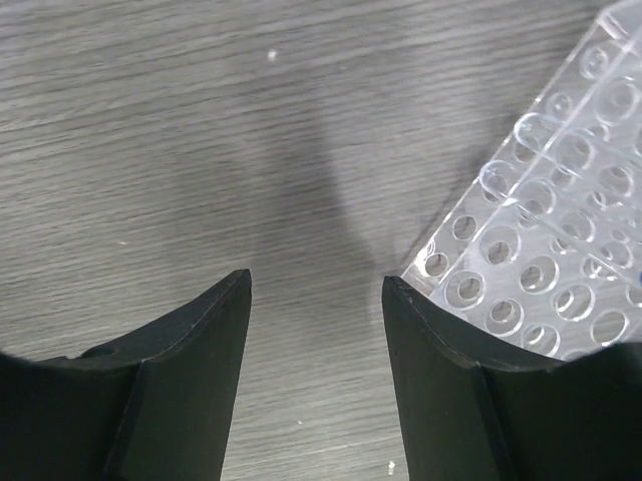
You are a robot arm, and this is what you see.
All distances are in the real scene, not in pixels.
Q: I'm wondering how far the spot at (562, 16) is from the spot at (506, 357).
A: 13.8 cm.
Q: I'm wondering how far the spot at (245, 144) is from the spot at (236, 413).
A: 12.0 cm.
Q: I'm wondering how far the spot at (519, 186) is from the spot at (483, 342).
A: 9.9 cm.
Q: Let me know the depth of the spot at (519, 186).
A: 16.0 cm.
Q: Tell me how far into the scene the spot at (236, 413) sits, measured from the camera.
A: 17.8 cm.
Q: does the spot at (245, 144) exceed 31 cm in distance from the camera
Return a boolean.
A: False
